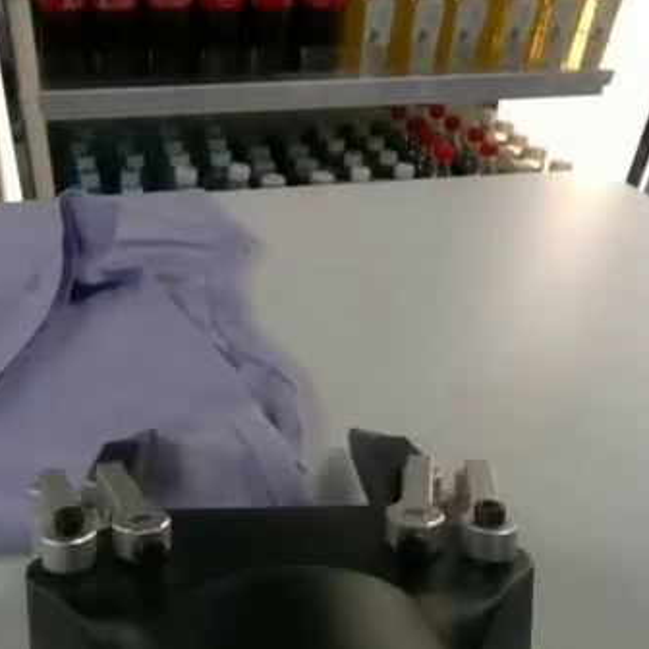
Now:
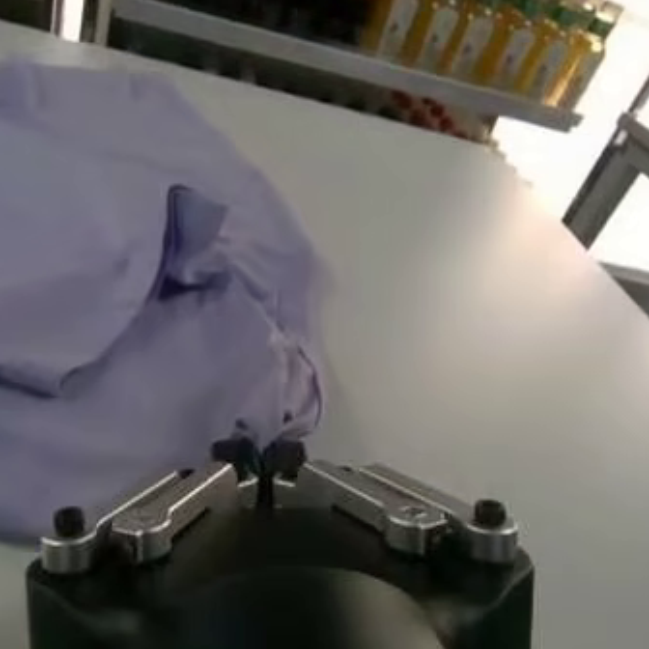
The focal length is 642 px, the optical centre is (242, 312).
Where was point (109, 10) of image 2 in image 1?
[42, 120]
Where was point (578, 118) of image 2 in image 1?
[607, 75]
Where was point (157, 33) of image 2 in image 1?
[102, 121]
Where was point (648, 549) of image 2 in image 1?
out of view
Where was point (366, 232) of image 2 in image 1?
[577, 440]
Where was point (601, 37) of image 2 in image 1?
out of view
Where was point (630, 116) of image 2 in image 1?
out of view
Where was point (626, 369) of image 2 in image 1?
out of view
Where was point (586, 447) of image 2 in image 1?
out of view
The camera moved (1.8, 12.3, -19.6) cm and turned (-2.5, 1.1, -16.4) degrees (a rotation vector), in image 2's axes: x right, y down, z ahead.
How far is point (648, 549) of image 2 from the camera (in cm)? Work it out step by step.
In image 1: out of view, so can't triangulate
Depth ≈ 26.9 cm
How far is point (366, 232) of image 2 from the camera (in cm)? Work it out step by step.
In image 1: (577, 440)
Lens distortion: small
Without the rotation = (577, 440) rotated by (2.5, -1.1, 16.4) degrees = (514, 496)
Parallax in y = 496 - 232 = 264 px
Pixels from centre = 496 - 312 = 184 px
Depth = (focal length · move down - pixels from centre · move ahead) / parallax = (642 · 12.3 - 184 · (-19.6)) / 264 = (7896.6 - (-3606.4)) / 264 = 11503 / 264 = 43.6 cm
